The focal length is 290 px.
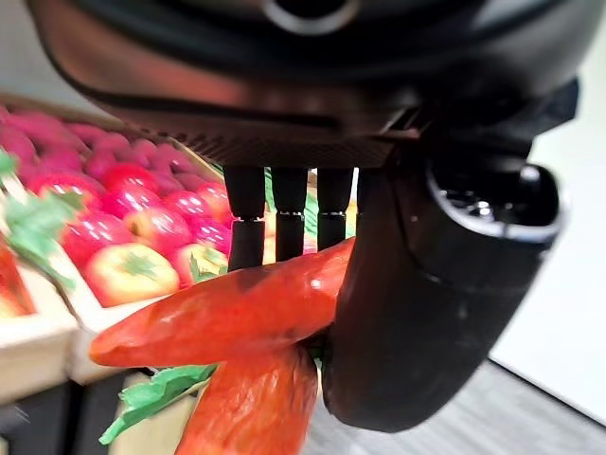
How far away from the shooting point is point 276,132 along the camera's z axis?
0.199ft

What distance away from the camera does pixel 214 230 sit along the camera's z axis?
387 mm

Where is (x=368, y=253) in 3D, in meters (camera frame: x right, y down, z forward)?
(0.011, 0.003, 0.062)

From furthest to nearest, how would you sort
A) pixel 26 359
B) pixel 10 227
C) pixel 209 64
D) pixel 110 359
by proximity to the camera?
1. pixel 10 227
2. pixel 26 359
3. pixel 110 359
4. pixel 209 64

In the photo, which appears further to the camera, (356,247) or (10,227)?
(10,227)

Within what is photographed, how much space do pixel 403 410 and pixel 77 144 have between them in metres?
0.609

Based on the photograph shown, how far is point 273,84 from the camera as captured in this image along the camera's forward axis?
46mm

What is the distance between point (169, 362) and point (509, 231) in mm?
91

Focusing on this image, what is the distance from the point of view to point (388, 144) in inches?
2.62

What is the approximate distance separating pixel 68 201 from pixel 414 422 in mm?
309

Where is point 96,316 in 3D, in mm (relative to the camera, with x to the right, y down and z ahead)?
(-163, 58, 212)

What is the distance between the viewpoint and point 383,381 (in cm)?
6.8

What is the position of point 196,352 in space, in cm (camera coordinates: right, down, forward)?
(-3.5, 3.3, 8.3)

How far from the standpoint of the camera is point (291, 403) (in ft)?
0.290

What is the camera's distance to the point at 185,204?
1.375ft

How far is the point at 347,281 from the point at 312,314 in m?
0.024

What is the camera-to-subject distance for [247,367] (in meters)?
0.091

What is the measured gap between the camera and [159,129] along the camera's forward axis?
6.1cm

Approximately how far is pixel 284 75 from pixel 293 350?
0.077m

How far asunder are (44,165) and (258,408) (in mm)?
463

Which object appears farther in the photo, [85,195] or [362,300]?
[85,195]

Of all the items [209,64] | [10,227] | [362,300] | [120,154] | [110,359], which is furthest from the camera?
[120,154]

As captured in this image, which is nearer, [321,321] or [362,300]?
[362,300]
